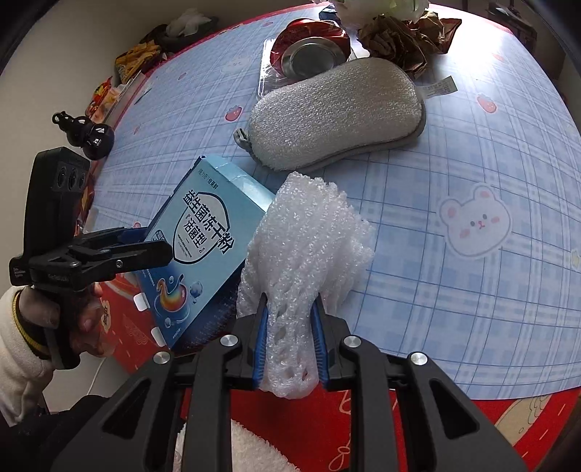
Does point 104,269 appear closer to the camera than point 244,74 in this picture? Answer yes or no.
yes
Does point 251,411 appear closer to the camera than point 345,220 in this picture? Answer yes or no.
no
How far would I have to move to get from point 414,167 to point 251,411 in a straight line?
approximately 244 millimetres
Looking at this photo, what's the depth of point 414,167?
approximately 149 millimetres
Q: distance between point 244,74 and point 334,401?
approximately 403 millimetres
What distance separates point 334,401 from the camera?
approximately 133 millimetres
